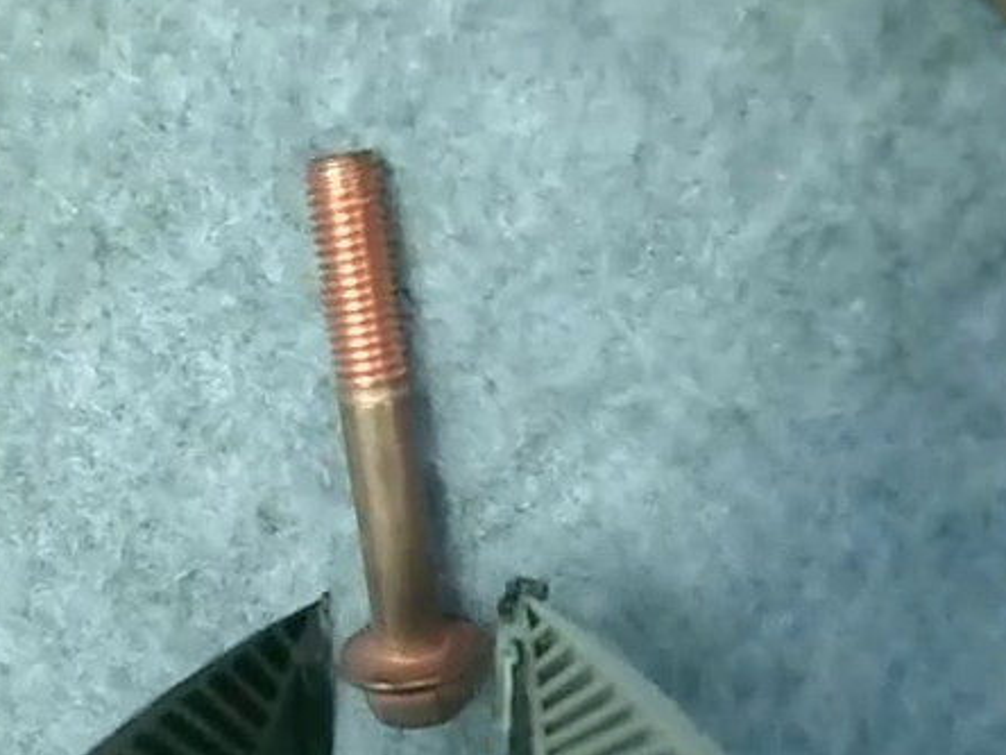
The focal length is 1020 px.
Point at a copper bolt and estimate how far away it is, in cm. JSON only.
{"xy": [384, 436], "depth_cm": 13.0}
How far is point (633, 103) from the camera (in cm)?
12.1
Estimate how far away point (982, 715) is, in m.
0.145
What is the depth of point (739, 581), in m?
0.141
